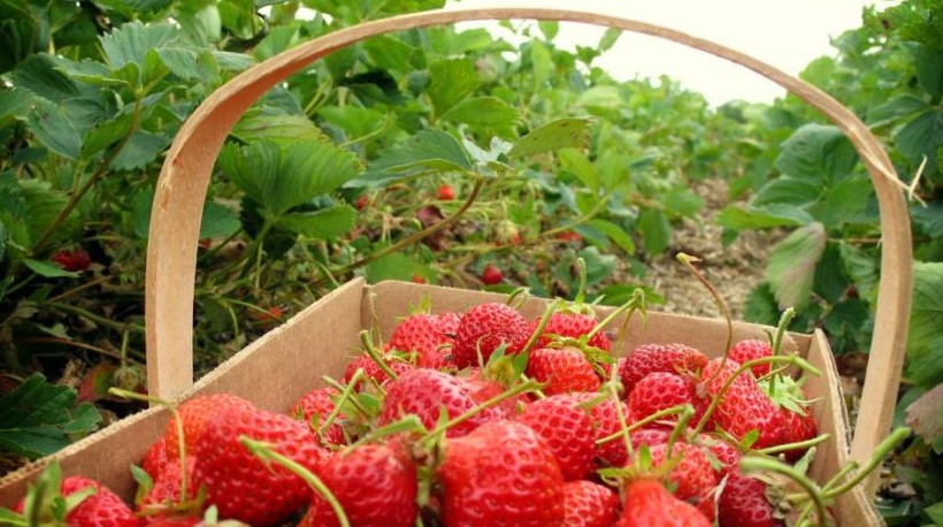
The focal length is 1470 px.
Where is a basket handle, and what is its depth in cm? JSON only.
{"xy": [271, 71], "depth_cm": 54.5}
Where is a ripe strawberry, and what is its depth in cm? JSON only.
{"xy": [430, 401], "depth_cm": 49.4}
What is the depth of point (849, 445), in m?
0.560
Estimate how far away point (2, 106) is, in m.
0.620
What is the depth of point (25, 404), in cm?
60.3
